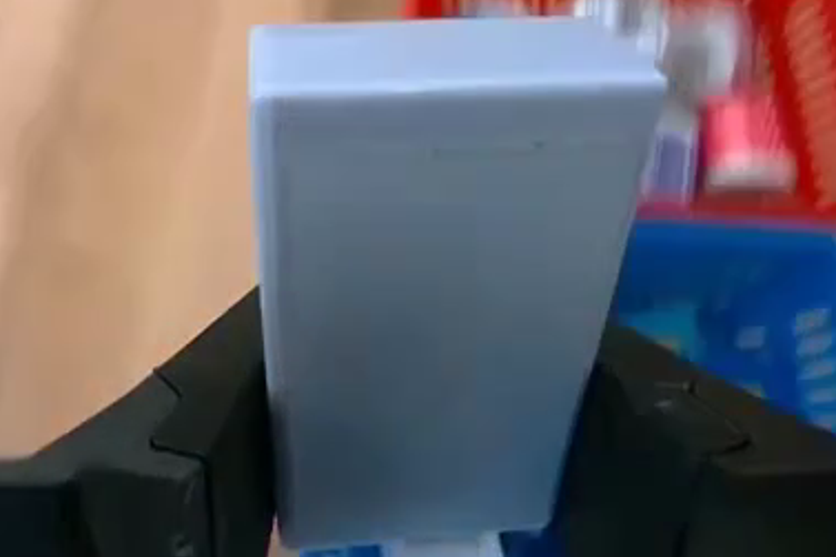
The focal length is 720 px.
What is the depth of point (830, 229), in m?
0.21
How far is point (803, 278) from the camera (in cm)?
21.4
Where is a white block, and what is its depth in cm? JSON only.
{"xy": [435, 276], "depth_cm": 6.9}
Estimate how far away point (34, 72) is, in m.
0.29
